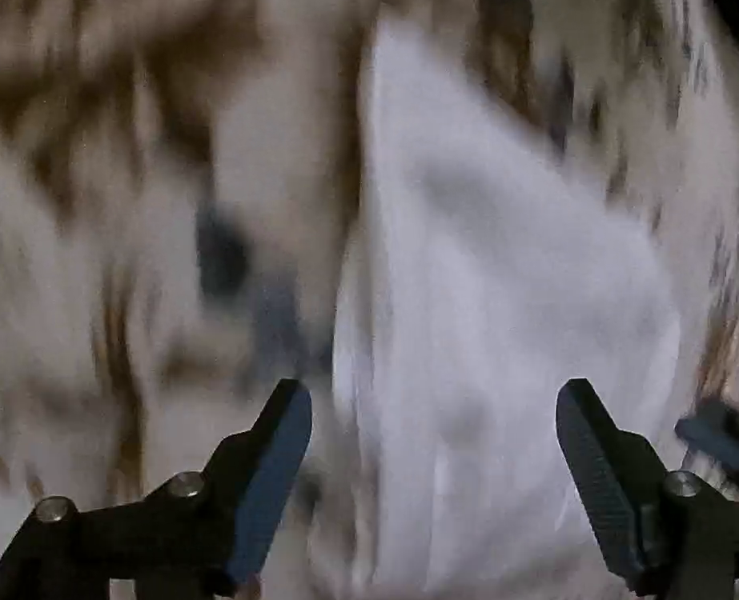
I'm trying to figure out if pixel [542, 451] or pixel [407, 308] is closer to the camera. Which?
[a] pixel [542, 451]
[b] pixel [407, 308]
b
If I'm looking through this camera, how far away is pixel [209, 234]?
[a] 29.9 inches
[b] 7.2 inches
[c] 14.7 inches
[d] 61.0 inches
b
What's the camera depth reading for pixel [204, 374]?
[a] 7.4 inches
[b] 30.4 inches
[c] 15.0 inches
a
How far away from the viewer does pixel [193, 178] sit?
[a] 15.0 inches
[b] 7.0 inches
b
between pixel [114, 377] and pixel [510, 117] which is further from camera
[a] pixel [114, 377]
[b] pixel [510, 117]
b
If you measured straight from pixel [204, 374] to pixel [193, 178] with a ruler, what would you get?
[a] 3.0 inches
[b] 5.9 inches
a
